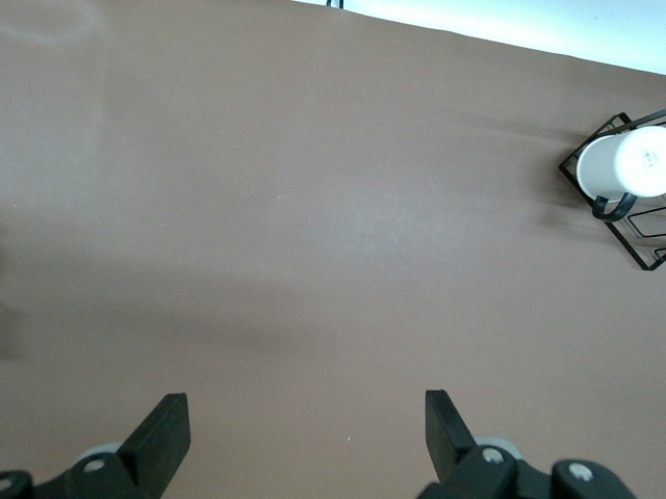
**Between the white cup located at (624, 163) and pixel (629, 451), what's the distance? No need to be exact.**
48 centimeters.

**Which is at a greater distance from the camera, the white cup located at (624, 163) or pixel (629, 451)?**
Pixel (629, 451).

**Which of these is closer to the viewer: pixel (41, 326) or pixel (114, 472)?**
Pixel (114, 472).

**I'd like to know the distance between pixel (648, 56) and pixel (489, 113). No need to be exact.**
27 centimeters.

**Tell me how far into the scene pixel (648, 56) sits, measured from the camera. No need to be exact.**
64 centimeters.

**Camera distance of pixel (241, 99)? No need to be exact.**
63 centimeters.

